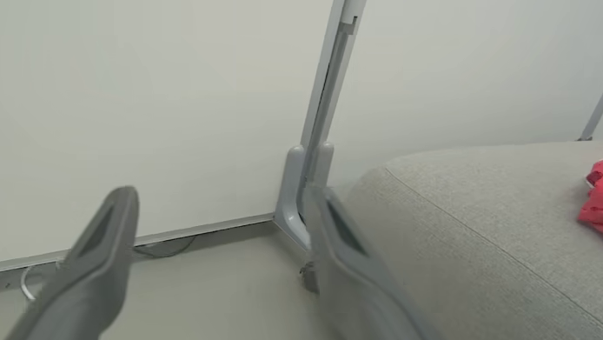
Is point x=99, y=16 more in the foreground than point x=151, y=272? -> Yes.
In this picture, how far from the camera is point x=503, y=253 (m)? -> The estimated depth of point x=503, y=253 from the camera is 0.487 m.
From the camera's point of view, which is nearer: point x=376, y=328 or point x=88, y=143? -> Between point x=376, y=328 and point x=88, y=143, the one that comes first in depth is point x=376, y=328.
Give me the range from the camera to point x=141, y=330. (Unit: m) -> The camera sees point x=141, y=330 at a depth of 0.679 m.
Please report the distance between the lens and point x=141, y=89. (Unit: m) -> The camera sees point x=141, y=89 at a depth of 0.634 m.
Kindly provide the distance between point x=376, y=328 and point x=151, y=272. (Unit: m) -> The segment joining point x=376, y=328 and point x=151, y=272 has a length of 0.817 m.
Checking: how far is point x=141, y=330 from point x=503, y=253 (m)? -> The actual distance between point x=141, y=330 and point x=503, y=253 is close to 0.549 m.
